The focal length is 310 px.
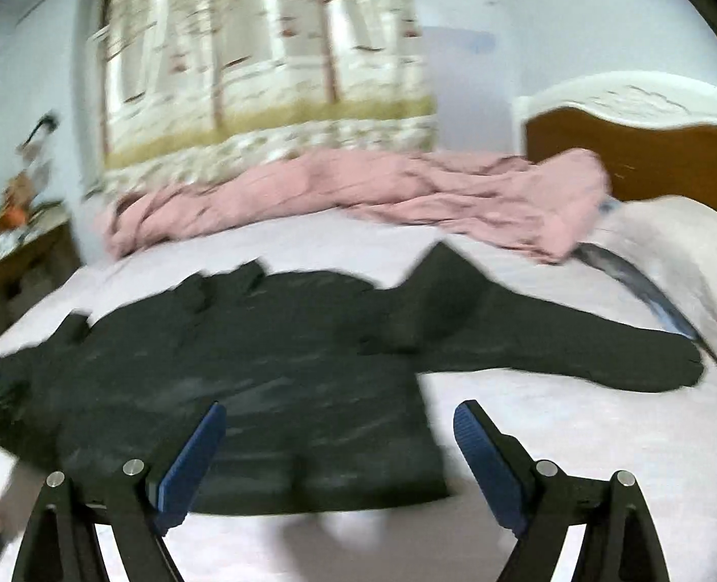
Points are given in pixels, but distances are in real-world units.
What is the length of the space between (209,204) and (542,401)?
3.736 ft

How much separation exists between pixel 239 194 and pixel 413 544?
107.0 cm

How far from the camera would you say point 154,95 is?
96.9 cm

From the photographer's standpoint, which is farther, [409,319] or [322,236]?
[322,236]

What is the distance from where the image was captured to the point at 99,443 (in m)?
0.200

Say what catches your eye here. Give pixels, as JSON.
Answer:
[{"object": "pillow", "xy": [687, 258]}]

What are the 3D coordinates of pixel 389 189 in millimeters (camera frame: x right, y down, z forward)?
(92, -295, 874)

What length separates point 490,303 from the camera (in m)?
0.397

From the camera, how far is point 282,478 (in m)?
0.198

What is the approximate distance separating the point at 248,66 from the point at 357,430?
134.2cm

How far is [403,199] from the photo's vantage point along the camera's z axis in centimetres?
86.4

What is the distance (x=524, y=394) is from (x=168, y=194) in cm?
125.7

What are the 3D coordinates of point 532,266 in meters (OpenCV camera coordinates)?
(0.334, -0.053, 0.535)

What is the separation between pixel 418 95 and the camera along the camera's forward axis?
3.800 ft

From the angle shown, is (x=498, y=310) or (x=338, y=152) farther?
(x=338, y=152)

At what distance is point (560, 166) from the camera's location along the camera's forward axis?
615 millimetres

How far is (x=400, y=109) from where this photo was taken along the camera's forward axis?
116.7 cm

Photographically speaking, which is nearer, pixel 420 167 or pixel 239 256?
pixel 239 256
